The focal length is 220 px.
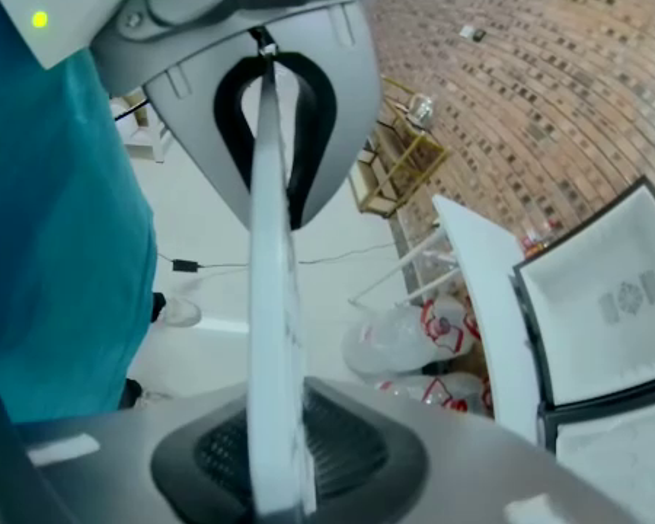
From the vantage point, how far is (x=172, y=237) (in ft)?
3.19

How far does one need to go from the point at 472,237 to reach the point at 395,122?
5.093 feet

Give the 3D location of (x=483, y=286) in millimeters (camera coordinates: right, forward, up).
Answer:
(394, 504, -55)

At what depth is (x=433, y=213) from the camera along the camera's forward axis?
137.5cm

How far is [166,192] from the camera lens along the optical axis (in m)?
1.07

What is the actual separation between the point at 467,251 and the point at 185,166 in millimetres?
1583

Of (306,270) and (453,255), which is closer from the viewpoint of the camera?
(453,255)

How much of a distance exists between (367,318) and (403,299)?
32.7 centimetres

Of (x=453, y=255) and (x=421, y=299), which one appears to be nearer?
(x=453, y=255)

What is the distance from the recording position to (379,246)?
1.51 metres

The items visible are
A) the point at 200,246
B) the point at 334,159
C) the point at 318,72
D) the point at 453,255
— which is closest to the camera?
the point at 318,72

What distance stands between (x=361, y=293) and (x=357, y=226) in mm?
562

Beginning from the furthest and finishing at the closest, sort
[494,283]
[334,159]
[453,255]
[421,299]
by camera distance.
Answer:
[421,299], [453,255], [494,283], [334,159]

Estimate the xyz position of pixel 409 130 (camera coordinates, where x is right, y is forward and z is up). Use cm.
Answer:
(50.7, 120.7, 78.4)

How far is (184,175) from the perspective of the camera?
1180mm

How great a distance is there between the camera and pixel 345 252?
1364 mm

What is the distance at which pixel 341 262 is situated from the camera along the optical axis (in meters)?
1.31

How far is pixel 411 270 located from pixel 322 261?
2.048ft

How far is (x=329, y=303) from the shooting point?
3.780 feet

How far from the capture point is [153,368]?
2.151ft

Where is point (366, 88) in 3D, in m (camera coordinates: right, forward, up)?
(0.018, 0.080, 0.072)

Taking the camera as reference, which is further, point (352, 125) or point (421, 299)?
point (421, 299)

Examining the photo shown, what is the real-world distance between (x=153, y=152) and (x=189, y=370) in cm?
132.5
